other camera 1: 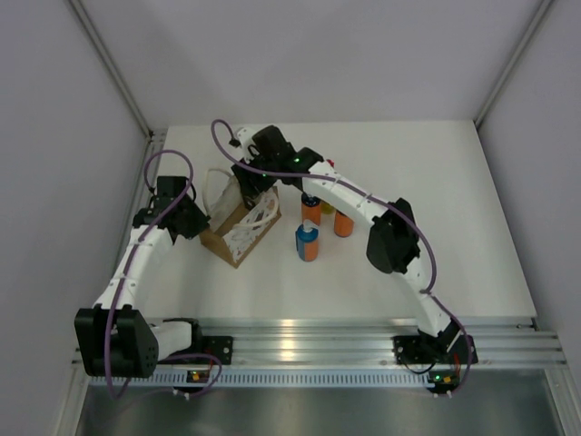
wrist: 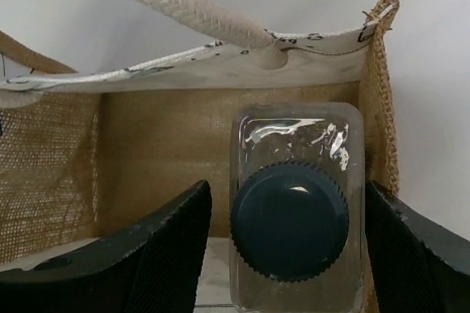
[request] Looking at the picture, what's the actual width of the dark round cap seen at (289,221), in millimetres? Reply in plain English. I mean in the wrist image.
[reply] The real-world width of the dark round cap seen at (289,221) is close to 35 millimetres.
